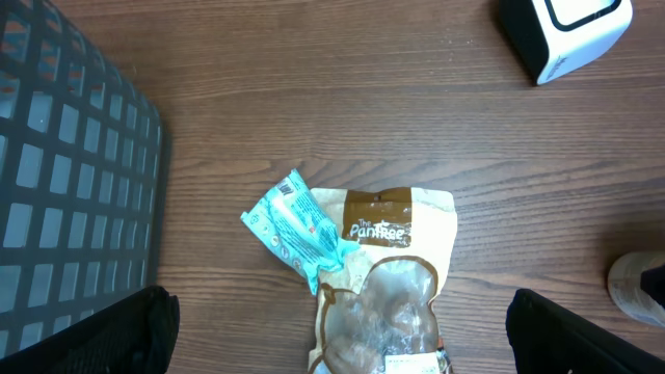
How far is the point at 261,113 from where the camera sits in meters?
0.402

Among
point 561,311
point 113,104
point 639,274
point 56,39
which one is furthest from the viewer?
point 639,274

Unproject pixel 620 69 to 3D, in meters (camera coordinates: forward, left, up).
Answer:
(0.372, -0.320, 0.132)

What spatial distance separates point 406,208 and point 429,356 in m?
0.138

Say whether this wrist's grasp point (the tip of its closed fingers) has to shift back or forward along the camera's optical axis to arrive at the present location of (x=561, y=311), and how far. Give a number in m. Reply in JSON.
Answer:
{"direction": "back", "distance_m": 0.018}

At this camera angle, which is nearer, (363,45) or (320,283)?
(320,283)

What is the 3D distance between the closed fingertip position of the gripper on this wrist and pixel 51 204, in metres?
0.220

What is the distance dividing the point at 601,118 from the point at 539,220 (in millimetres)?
134

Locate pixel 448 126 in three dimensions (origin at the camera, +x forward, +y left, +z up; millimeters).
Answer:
(378, -129, 69)

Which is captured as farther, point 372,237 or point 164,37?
point 164,37

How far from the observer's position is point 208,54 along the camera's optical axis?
42.5 cm

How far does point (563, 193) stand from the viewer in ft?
1.157

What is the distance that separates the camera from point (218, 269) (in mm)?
371

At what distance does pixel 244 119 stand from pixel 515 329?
369 mm

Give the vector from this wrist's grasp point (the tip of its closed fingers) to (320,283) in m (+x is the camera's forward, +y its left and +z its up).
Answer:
(0.238, 0.012, -0.060)

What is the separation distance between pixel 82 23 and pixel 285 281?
44.3 centimetres

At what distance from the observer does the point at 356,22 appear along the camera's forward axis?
16.33 inches

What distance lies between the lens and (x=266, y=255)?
1.212 ft

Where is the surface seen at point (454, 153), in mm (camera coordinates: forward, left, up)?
(372, -133, 38)

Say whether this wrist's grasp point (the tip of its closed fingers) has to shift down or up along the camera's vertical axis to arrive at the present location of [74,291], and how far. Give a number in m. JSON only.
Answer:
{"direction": "down", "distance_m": 0.040}

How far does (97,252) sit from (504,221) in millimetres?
375

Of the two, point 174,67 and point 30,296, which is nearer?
point 30,296

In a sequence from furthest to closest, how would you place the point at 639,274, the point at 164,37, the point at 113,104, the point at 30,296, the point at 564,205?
the point at 164,37 → the point at 564,205 → the point at 639,274 → the point at 113,104 → the point at 30,296

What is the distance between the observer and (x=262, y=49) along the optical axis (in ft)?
1.376

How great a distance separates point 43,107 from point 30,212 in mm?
66

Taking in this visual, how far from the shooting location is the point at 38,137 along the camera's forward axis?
0.679 feet

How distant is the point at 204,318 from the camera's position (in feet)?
1.191
